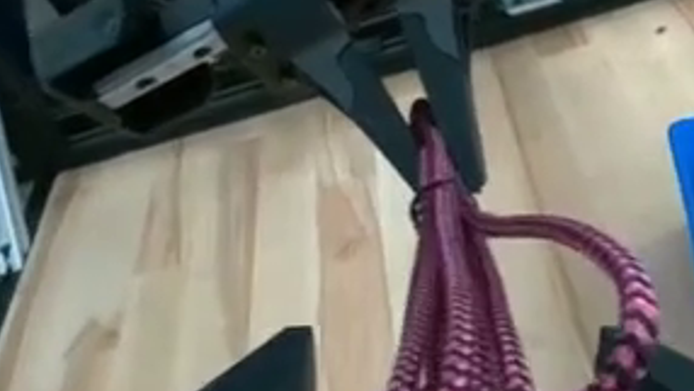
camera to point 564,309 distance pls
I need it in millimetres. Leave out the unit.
412
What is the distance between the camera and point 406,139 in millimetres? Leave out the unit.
212
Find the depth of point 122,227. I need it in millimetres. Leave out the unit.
598
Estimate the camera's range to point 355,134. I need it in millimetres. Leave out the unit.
591
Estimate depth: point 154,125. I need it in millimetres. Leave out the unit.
277
